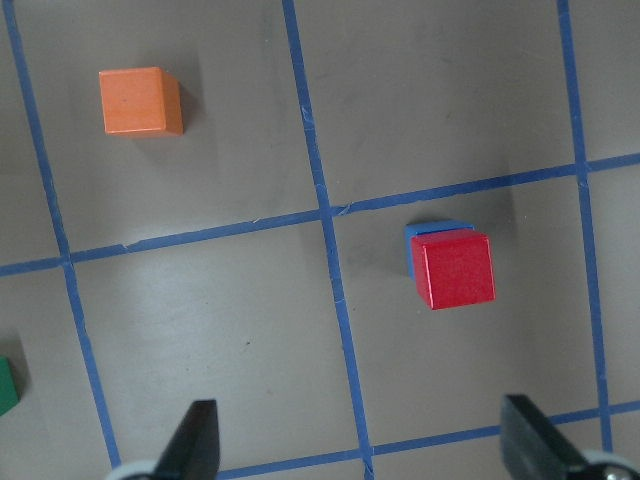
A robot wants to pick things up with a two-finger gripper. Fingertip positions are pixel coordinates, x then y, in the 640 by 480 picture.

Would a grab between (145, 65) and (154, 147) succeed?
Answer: Yes

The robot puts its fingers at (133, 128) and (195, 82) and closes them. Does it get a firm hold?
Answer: No

